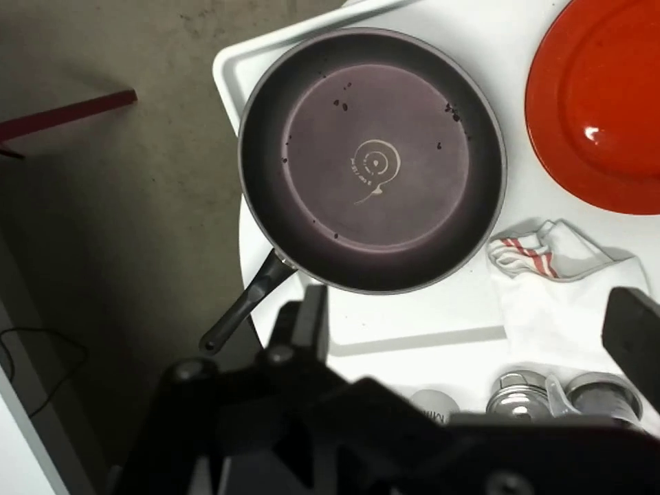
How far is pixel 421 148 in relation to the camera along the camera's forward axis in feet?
1.961

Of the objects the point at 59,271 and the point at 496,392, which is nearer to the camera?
the point at 496,392

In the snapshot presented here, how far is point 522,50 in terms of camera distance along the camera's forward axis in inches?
20.46

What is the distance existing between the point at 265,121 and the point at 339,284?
22.3 cm

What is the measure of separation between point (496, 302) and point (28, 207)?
1.724 m

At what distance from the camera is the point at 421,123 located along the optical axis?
1.919 ft

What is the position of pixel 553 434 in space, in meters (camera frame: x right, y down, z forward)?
(0.042, 0.035, 0.091)

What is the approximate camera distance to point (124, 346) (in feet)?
6.550

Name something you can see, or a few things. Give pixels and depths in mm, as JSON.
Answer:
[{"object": "pan", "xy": [376, 199], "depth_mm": 644}, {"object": "metal-lidded jar", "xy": [521, 394], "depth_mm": 694}, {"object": "towel", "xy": [565, 303], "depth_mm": 606}]

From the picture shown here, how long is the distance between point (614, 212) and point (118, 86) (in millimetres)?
1412

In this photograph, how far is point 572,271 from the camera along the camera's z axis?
596 millimetres

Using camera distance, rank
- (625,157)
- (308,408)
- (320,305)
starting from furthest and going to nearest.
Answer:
(625,157)
(320,305)
(308,408)

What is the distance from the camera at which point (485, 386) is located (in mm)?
723

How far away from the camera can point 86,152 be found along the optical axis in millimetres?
1657

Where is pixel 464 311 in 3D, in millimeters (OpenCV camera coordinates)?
(184, 87, 677)

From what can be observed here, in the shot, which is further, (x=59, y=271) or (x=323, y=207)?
(x=59, y=271)

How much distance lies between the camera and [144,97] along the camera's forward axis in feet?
4.968

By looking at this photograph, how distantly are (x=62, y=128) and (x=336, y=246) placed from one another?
1324 mm
